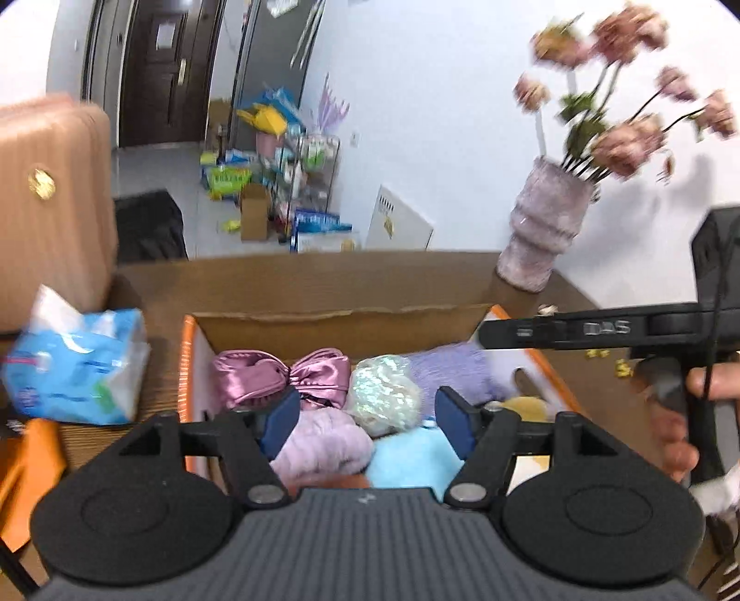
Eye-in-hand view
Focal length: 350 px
[request] how far away is pixel x=395, y=490 from the camera in this shot
[reply] Maybe 0.2 feet.
[request] For this image, is pixel x=410, y=240 less than 7 feet away from the camera?
[reply] yes
[request] Looking at this photo, what's the depth of pixel x=135, y=95?
[reply] Its depth is about 9.3 feet.
[request] For this image, determine the depth of pixel x=182, y=100.
[reply] 10.4 feet or so.
[request] how much deeper in the frame is pixel x=355, y=168 than pixel x=557, y=83
[reply] I'd say 3.3 feet.
[request] Estimate the real-world distance between pixel x=182, y=100 and pixel x=355, y=168.
[reply] Roughly 10.6 feet in a straight line.
[request] Give the depth of pixel x=135, y=561 relative to the camera.
[reply] It's 0.1 feet away.
[request] Tell me the distance between pixel x=410, y=240 and pixel x=395, y=490.
[reply] roughly 4.2 feet
